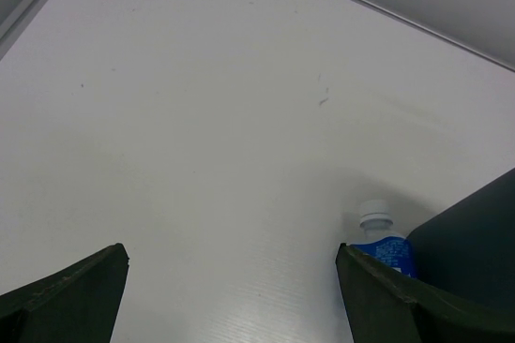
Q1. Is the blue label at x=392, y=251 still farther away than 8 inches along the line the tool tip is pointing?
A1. no

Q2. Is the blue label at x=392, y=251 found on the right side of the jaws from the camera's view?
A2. yes

